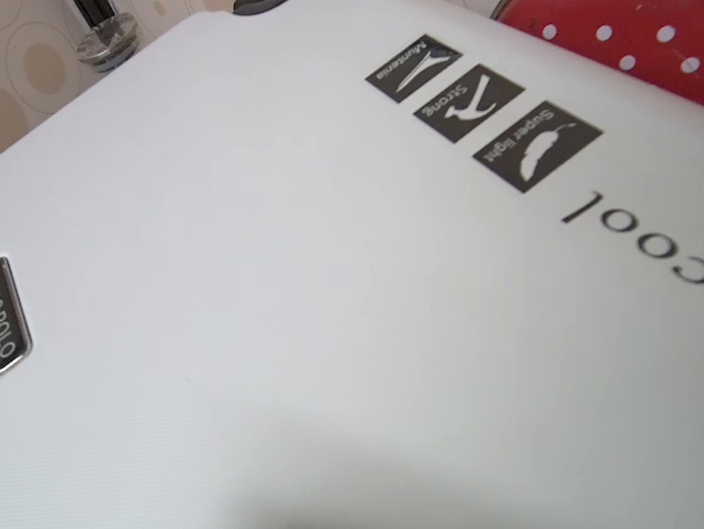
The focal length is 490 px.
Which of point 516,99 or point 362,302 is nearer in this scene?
point 362,302

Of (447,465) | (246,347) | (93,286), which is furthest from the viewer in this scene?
(93,286)

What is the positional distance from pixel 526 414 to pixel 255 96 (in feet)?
0.49

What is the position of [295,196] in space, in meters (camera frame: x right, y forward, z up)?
(-0.020, 0.163, 0.020)

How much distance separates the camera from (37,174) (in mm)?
216

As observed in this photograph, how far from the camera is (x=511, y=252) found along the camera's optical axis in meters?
0.14

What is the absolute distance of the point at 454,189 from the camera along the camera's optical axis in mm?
151

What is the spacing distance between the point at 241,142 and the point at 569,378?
0.434ft

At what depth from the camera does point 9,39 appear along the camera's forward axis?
0.60 m

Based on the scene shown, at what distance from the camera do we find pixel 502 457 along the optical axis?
0.11 metres

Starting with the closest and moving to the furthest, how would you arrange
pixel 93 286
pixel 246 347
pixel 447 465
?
pixel 447 465, pixel 246 347, pixel 93 286

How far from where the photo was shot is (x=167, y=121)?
0.691ft

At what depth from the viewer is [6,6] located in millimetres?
589

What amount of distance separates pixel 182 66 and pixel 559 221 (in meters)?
0.18

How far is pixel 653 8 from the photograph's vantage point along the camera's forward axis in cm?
24.5

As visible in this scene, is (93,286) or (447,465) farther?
(93,286)

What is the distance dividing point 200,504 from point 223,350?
39 millimetres

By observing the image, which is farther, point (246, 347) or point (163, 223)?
point (163, 223)

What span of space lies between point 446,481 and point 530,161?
8.8 cm

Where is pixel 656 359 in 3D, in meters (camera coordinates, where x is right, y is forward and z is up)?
(0.064, 0.115, -0.020)

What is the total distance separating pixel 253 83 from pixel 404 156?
0.08 m

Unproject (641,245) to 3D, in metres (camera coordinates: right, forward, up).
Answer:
(0.068, 0.131, 0.003)

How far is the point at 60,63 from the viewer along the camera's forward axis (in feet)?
2.16
